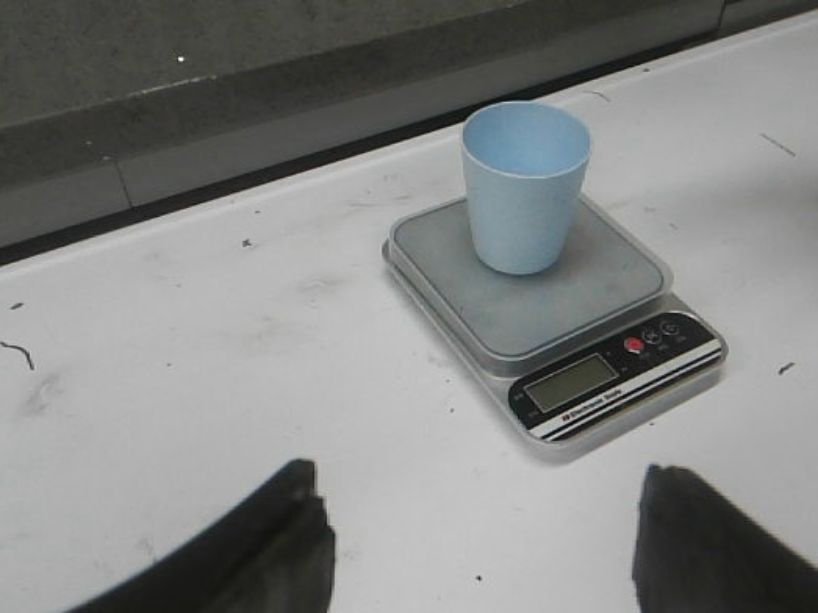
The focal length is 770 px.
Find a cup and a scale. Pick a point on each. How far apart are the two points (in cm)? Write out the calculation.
Cup: at (526, 149), depth ≈ 46.5 cm
Scale: at (584, 347), depth ≈ 45.8 cm
Difference across the image ≈ 12.4 cm
Depth difference = 46.5 - 45.8 = 0.7 cm
Straight-line distance = sqrt(difference across the image^2 + depth difference^2) = sqrt(12.4^2 + 0.7^2) = 12.4 cm
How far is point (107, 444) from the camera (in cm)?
42.3
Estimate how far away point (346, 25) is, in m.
0.564
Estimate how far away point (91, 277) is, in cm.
51.1
